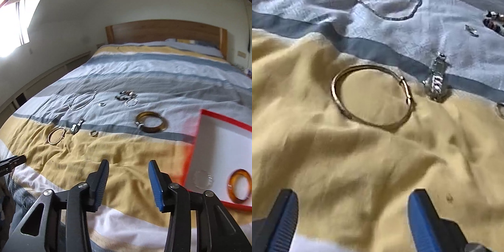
I'd like to know which is nearer the camera: point [328, 105] or the silver watch @ [436, 81]. Answer: Point [328, 105] is closer to the camera.
Find the distance between point [371, 141] and the silver watch @ [436, 81]. Measure in inches. Answer: About 4.0 in, straight-line.
Point [371, 141] and point [301, 51]: which is further from the camera? Answer: It would be point [301, 51].
